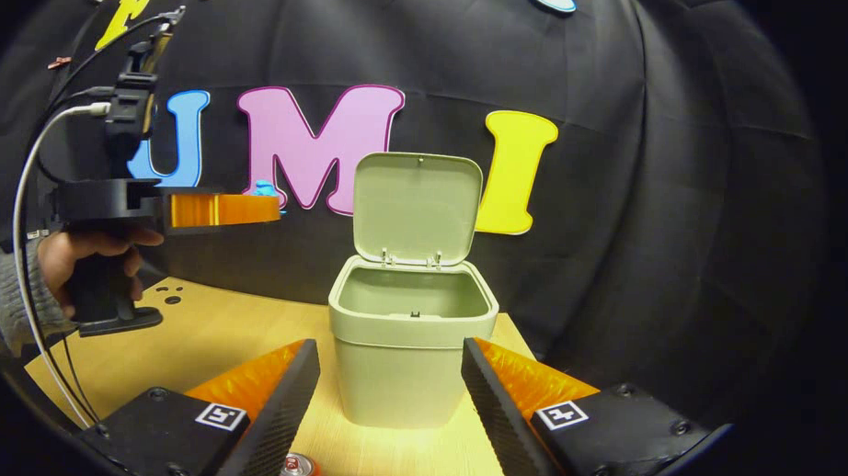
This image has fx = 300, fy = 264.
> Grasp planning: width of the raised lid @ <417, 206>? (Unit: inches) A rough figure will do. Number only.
8
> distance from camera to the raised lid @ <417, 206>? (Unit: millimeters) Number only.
446
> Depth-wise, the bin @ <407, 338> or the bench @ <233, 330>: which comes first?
bin
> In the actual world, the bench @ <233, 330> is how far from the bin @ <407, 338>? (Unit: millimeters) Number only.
523
